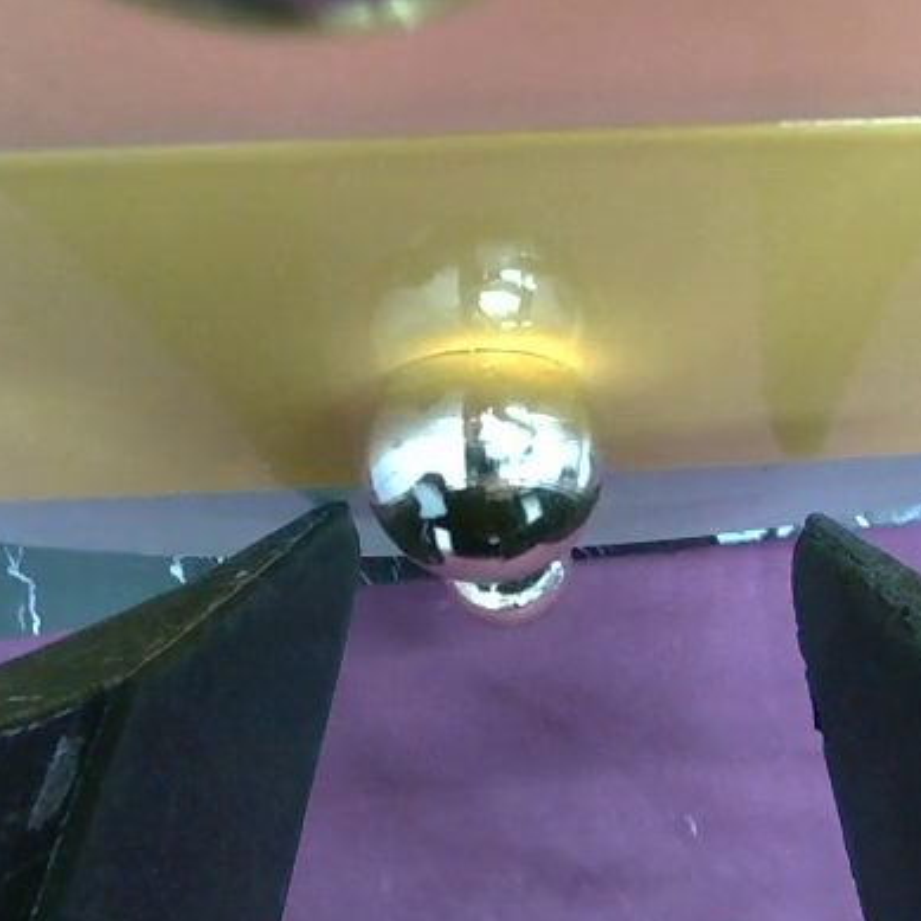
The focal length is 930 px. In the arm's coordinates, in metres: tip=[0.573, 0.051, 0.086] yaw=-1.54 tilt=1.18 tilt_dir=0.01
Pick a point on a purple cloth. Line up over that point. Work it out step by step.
Purple cloth: pixel (583, 794)
Where the gripper would land: (557, 592)
Error right in the image ≈ 0.007 m
Error up in the image ≈ -0.043 m
Image right, in the arm's axes = (cos(yaw), sin(yaw)) = (cos(-1.54), sin(-1.54)) = (0.031, -1.000)
Image up, in the arm's axes = (-sin(yaw), cos(yaw)) = (1.000, 0.031)
Move = error right × image right + error up × image up = 0.007 × (0.031, -1.000) + (-0.043) × (1.000, 0.031) = (-0.043, -0.008) m
Target = tip + move = (0.573, 0.051) + (-0.043, -0.008) = (0.530, 0.043) m
Length of the move = √((-0.043)² + (-0.008)²) = 0.044 m
Already lined up (within 0.02 m)? 0.044 ≥ 0.02, so no
